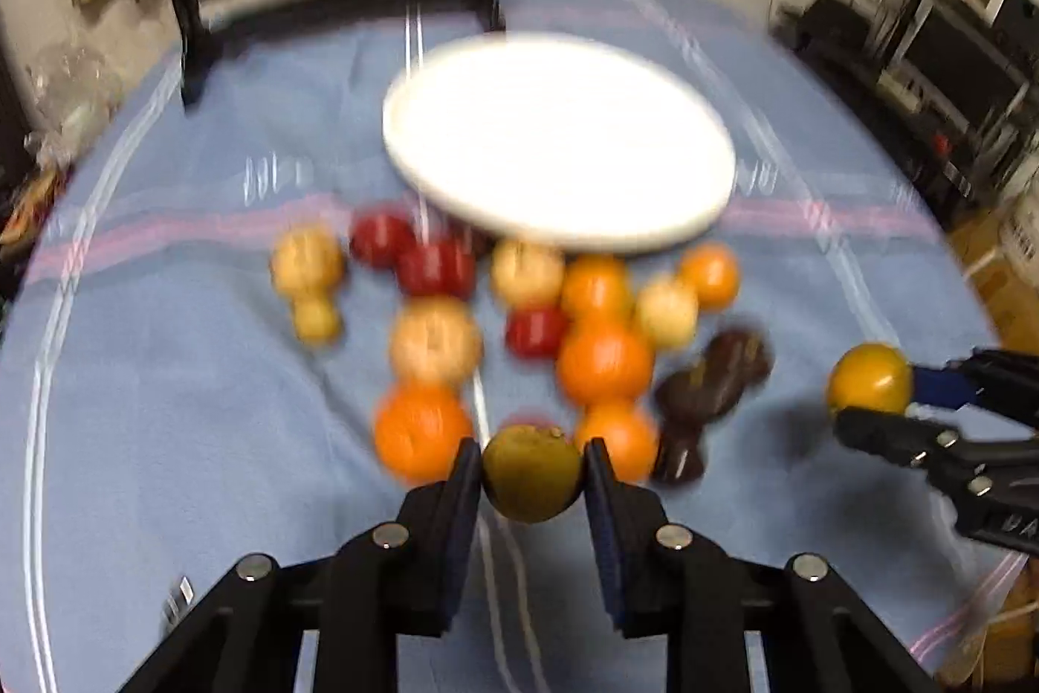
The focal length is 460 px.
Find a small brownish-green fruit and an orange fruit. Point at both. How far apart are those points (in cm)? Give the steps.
Small brownish-green fruit: at (531, 464), depth ≈ 11.1 cm
Orange fruit: at (420, 424), depth ≈ 18.3 cm
Offset in the image plane ≈ 4.6 cm
Depth offset = 18.3 − 11.1 = 7.2 cm
Distance = √(offset in the image plane² + depth offset²) = √(4.6² + 7.2²) = 8.5 cm
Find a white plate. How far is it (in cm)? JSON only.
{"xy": [565, 141], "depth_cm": 32.1}
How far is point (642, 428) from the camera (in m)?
0.196
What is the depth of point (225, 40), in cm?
34.5
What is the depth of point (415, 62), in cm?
37.9
